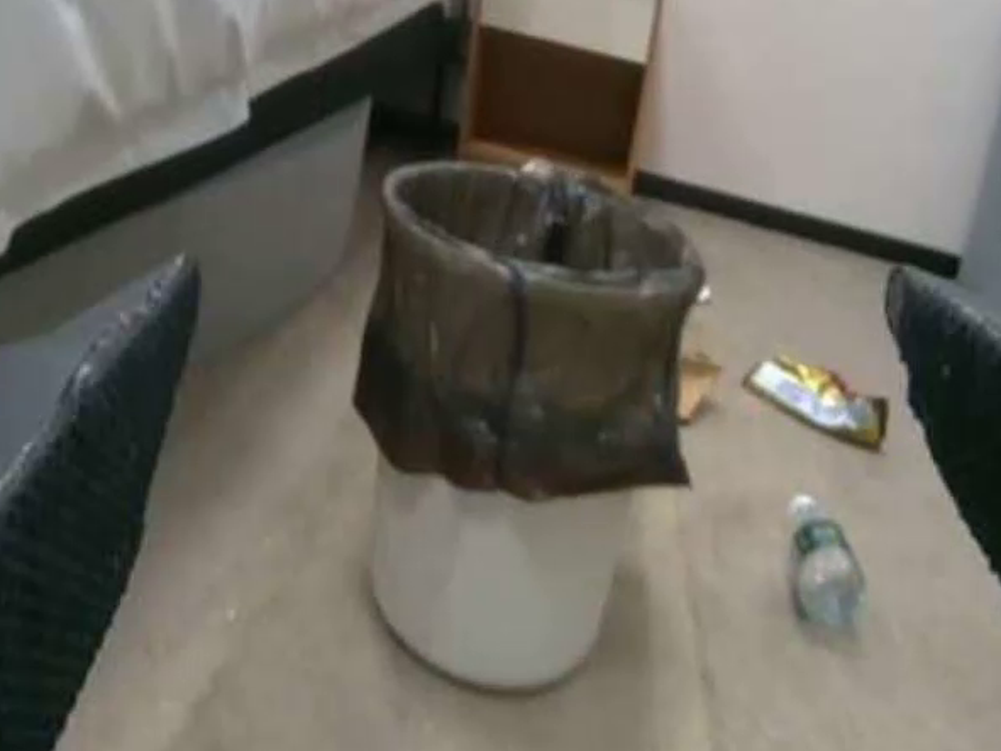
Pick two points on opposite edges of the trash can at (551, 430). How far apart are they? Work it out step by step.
Real size ≈ 22.1 cm
Opposite edges: (362, 416), (676, 440)
Size in the image = √((676 − 362)² + (440 − 416)²) = 315 px
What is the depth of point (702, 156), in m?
1.927
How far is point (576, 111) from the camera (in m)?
1.755
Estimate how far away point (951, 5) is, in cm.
173.9
